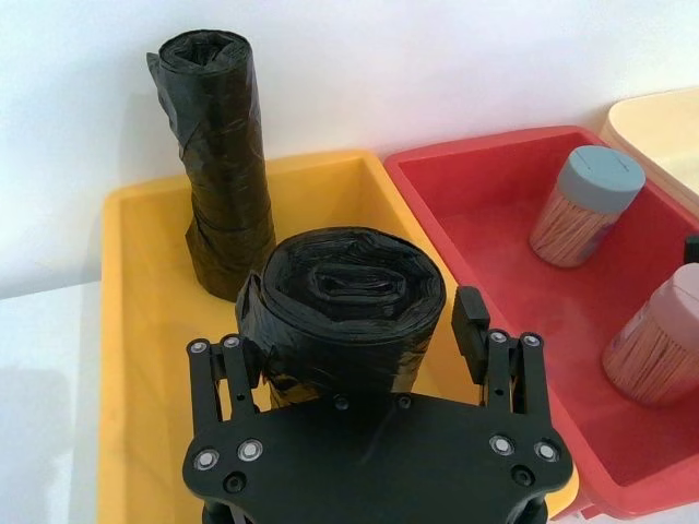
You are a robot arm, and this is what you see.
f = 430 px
Looking through the camera, the surface at (639, 19) is about 318 mm away.
The surface at (154, 20) lies at roughly 219 mm from the camera.
Between the surface at (599, 400) and the surface at (648, 206), the distance is 146 mm.
